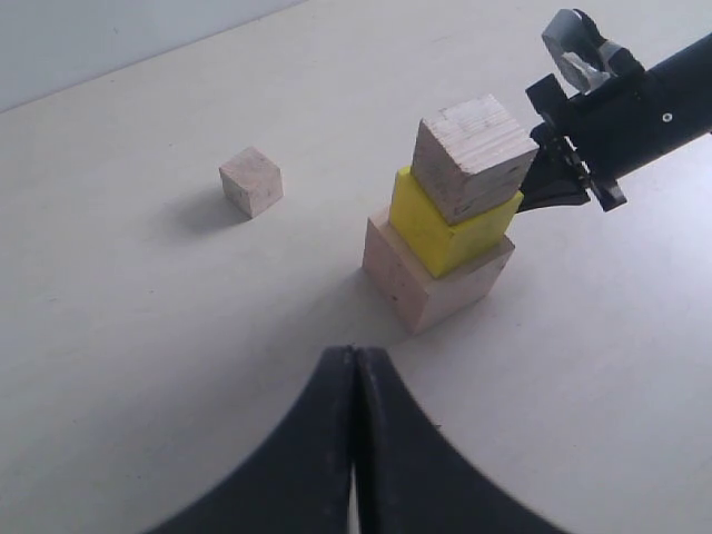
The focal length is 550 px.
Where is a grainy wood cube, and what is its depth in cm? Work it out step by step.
Location: (250, 177)
Edge pixels: (235, 157), (269, 205)
Apparent size = √((269 − 235)² + (205 − 157)²) = 59 px
Actual size ≈ 5.2 cm
Depth = focal length × actual size / apparent size = 550 × 5.2 / 59 = 48.5 cm
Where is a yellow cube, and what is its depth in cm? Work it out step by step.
Location: (443, 247)
Edge pixels: (390, 215), (500, 240)
Apparent size = √((500 − 390)² + (240 − 215)²) = 113 px
Actual size ≈ 8.1 cm
Depth = focal length × actual size / apparent size = 550 × 8.1 / 113 = 39.4 cm
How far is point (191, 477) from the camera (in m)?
0.386
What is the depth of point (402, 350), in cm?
44.3
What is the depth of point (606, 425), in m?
0.422
